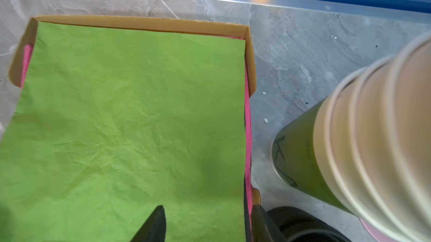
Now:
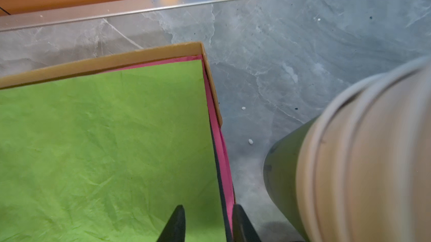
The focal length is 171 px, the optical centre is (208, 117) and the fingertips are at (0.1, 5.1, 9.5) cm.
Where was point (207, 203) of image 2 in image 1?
[234, 148]
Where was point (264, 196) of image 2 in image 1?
[270, 166]
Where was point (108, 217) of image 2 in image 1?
[154, 142]
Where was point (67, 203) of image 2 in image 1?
[121, 124]
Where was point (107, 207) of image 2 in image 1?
[154, 134]
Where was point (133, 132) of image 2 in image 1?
[181, 83]
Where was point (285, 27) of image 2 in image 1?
[307, 37]
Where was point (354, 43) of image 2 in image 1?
[360, 63]
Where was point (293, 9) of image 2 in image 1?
[316, 25]
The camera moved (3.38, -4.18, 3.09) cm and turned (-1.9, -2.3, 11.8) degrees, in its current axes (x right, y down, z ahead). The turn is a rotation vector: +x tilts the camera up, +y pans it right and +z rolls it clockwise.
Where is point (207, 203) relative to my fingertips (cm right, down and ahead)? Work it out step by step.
In image 1: (234, 148)
Lens distortion: small
Without the rotation = (234, 148) rotated by (1.9, 2.3, -11.8) degrees = (246, 136)
Parallax in y = 136 - 203 = -67 px
Pixels from centre = 136 - 117 = 19 px
Depth = (focal length * move down - pixels from centre * move ahead) / parallax = (171 * (-4.18) - 19 * 3.09) / (-67) = (-714.78 - 58.71) / (-67) = -773.49 / (-67) = 11.5 cm
Right of the camera ≈ -0.1 cm
Down from the camera ≈ 5.5 cm
From the fingertips = (right, down, depth) - fingertips = (-0.1, 5.5, 11.5) - (0.1, 5.1, 9.5) = (-0.2, 0.4, 2.0) cm
Would closing now pinch that exact spot? no
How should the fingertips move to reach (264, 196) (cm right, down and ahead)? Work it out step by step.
In image 1: (270, 166)
Lens distortion: small
Without the rotation = (270, 166) rotated by (1.9, 2.3, -11.8) degrees = (286, 146)
Parallax in y = 146 - 196 = -50 px
Pixels from centre = 146 - 117 = 29 px
Depth = (focal length * move down - pixels from centre * move ahead) / parallax = (171 * (-4.18) - 29 * 3.09) / (-50) = (-714.78 - 89.61) / (-50) = -804.39 / (-50) = 16.1 cm
Right of the camera ≈ 5.3 cm
Down from the camera ≈ 7.0 cm
From the fingertips = (right, down, depth) - fingertips = (5.3, 7.0, 16.1) - (0.1, 5.1, 9.5) = (5.2, 1.9, 6.6) cm
Would closing now pinch that exact spot? no
